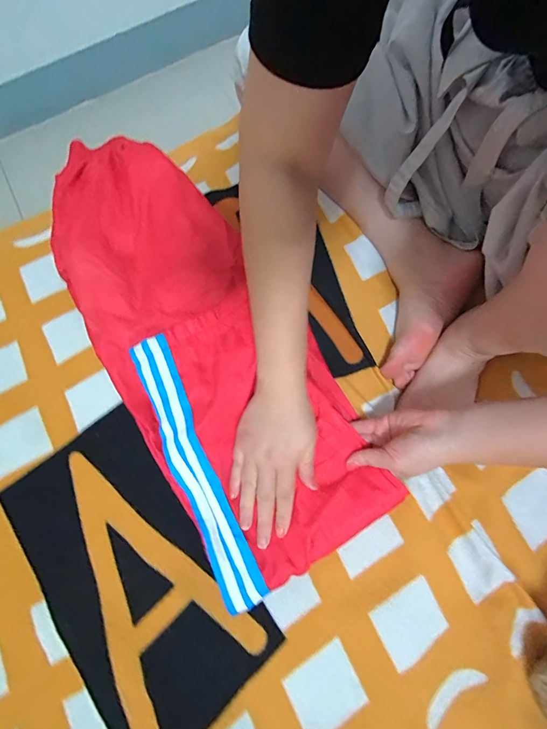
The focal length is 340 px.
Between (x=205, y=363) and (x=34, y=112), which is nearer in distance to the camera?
(x=205, y=363)

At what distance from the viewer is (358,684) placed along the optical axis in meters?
0.326

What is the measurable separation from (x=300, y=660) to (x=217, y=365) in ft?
1.011

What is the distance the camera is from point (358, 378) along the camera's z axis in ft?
1.377

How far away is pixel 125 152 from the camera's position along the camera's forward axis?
0.455 metres

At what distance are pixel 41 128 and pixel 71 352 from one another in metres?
1.194

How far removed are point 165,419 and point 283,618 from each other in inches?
9.42

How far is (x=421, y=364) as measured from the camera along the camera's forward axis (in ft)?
1.393

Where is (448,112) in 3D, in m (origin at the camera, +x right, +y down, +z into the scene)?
(0.174, -0.252, 0.337)

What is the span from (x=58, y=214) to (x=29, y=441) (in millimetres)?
282

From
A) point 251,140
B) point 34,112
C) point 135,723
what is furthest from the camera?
point 34,112

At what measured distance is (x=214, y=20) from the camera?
120.0 centimetres

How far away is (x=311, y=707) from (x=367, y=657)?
6.9cm

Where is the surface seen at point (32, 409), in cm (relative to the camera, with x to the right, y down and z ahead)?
(-29.3, 5.5, 40.9)

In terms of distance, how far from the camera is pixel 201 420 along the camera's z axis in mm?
349

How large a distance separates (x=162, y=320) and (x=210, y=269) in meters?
0.087

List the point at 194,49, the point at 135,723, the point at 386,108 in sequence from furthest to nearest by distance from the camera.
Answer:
the point at 194,49 → the point at 386,108 → the point at 135,723

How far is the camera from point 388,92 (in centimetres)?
37.8

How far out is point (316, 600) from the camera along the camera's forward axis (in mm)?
353

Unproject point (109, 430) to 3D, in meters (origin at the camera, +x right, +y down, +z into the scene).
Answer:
(-0.195, 0.079, 0.402)

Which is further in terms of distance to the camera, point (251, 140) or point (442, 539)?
point (442, 539)

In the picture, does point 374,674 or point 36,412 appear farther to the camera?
point 36,412

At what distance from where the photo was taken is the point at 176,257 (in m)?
0.422
